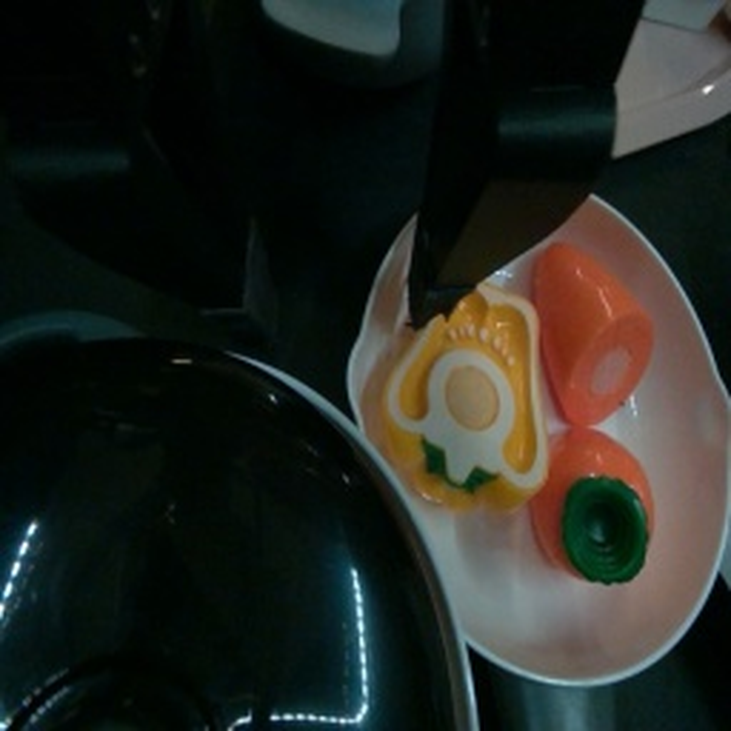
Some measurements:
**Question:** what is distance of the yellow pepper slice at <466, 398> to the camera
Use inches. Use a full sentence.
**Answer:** The camera is 4.9 in from the yellow pepper slice at <466, 398>.

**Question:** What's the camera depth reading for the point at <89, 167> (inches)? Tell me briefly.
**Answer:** I'd estimate 2.8 in.

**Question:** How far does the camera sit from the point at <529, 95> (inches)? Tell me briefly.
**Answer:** The camera is 2.8 in from the point at <529, 95>.

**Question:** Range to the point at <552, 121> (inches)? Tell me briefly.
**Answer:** It's about 2.8 in away.

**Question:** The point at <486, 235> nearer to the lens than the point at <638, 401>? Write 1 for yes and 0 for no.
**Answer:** 1

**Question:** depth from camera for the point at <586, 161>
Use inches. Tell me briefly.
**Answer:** Estimated at 2.8 in.

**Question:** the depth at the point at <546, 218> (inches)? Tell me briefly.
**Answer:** Around 3.3 in.

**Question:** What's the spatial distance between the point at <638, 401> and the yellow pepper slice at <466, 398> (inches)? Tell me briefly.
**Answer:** Around 2.8 in, point to point.

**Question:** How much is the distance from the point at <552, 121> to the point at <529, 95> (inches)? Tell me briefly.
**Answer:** Somewhere around 0.2 in.

